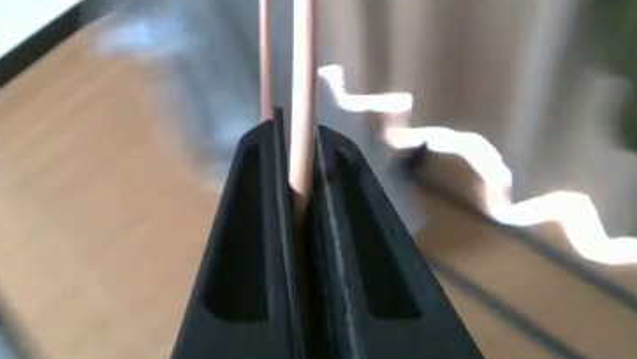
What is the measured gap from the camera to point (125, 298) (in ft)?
4.251

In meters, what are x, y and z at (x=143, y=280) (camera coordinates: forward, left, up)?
(1.316, 0.413, -0.240)

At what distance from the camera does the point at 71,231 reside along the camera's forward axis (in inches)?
56.17

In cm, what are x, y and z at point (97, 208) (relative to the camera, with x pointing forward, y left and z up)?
(145.7, 58.3, -7.8)

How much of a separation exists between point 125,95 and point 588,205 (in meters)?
1.252

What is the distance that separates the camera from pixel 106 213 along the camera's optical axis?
4.745 ft

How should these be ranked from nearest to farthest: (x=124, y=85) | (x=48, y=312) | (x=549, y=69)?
(x=549, y=69) < (x=48, y=312) < (x=124, y=85)

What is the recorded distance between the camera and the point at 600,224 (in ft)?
3.947

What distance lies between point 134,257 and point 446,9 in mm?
894

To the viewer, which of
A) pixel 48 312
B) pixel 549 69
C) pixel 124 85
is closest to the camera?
pixel 549 69

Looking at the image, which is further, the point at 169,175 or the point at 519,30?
the point at 169,175

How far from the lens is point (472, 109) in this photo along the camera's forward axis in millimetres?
1323

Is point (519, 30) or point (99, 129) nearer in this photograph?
point (519, 30)

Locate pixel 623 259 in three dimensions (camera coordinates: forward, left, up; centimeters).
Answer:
(117.0, -58.3, -15.4)

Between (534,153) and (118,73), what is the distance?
124.0 centimetres

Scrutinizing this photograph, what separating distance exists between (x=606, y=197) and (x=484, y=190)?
0.240m

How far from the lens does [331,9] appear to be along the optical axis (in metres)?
1.267

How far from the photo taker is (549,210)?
48.94 inches

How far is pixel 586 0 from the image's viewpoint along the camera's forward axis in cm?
81.4

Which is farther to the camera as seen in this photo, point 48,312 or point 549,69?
point 48,312

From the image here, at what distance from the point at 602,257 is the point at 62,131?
1.422 metres

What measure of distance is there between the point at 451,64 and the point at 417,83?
9.0 centimetres

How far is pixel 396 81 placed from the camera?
1291mm
